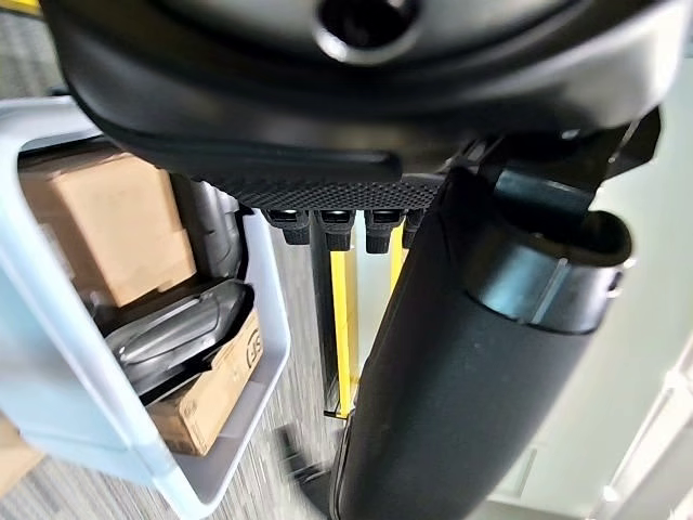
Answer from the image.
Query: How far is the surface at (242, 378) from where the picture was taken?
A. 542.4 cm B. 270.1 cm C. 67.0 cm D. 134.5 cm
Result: C
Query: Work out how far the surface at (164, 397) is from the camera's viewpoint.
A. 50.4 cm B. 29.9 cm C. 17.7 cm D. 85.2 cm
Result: A
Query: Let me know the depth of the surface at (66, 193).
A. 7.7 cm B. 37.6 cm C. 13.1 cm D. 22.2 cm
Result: B
